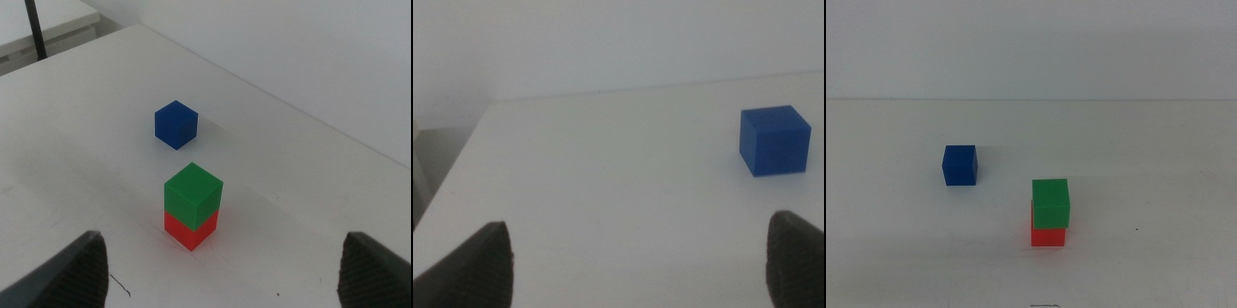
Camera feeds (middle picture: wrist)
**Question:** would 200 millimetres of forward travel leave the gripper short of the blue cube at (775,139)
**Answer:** yes

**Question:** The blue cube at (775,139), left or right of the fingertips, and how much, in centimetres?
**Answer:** 12.8 centimetres right

